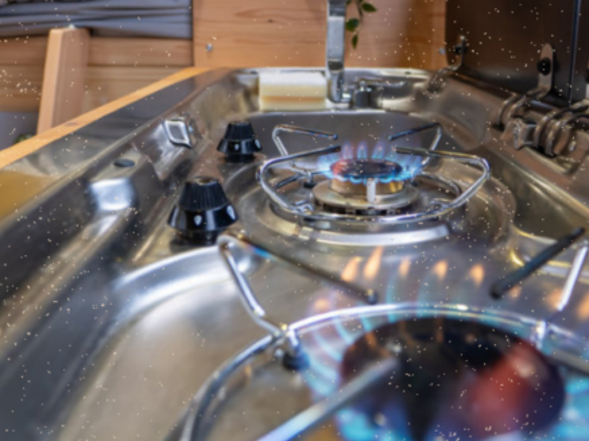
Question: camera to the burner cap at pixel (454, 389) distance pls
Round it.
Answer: roughly 24 cm

